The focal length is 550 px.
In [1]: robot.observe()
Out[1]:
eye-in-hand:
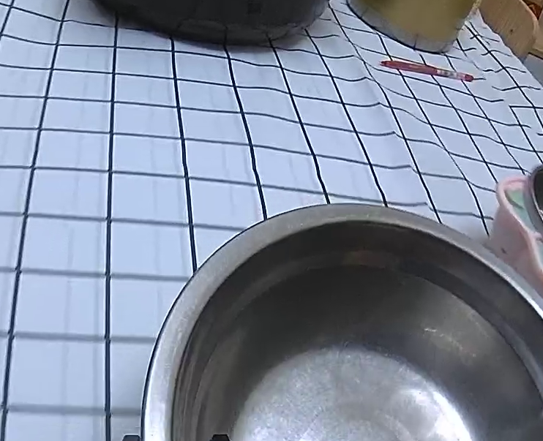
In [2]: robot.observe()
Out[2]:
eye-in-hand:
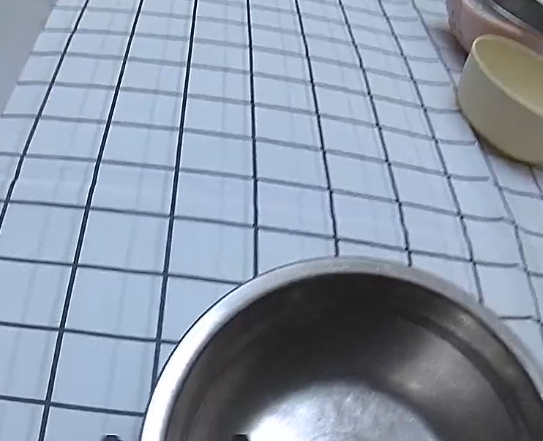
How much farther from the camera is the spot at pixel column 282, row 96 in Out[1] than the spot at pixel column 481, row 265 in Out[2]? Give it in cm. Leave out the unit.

9.8

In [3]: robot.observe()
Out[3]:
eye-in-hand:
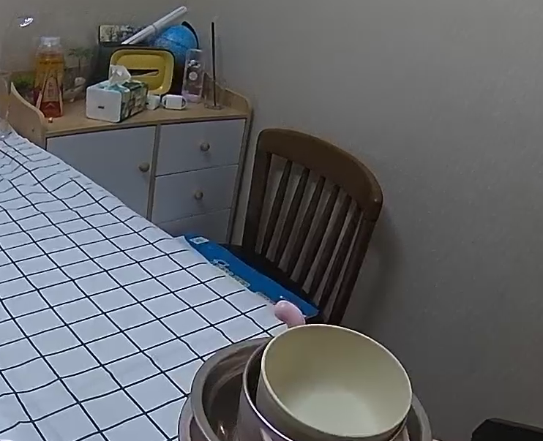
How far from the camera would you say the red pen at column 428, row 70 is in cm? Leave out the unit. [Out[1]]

55.4

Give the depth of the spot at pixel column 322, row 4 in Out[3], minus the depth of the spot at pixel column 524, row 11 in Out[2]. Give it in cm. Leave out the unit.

70.6

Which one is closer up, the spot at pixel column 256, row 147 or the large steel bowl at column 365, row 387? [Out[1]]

large steel bowl at column 365, row 387

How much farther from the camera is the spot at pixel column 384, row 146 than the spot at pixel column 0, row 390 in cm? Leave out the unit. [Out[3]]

76.7

